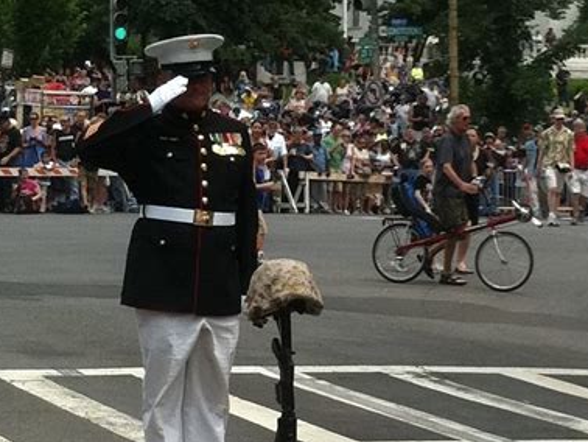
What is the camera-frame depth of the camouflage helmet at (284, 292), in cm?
784.8
